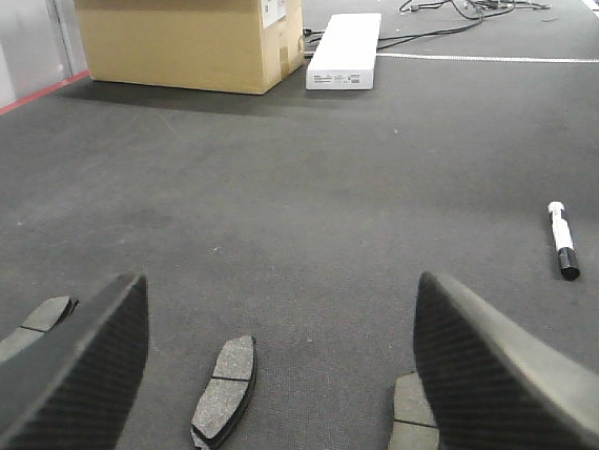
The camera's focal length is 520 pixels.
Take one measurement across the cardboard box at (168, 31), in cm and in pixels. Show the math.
Real size ≈ 50.5 cm
Opposite edges: (81, 32), (302, 30)
Apparent size = √((302 - 81)² + (32 - 30)²) = 221 px
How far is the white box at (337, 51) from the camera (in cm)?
117.9
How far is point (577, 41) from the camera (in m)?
1.32
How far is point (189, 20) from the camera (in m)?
1.07
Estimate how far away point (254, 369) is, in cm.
44.8
